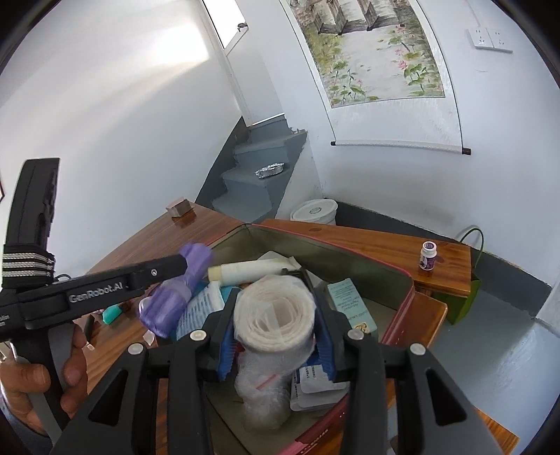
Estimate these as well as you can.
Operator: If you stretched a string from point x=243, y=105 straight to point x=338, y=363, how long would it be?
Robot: around 230.8 centimetres
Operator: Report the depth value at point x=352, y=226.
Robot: around 141.1 centimetres
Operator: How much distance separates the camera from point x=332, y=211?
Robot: around 126.1 centimetres
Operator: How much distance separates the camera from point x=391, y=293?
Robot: around 15.9 centimetres
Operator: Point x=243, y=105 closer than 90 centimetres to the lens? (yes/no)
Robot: no
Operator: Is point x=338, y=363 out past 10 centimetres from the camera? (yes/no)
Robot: no
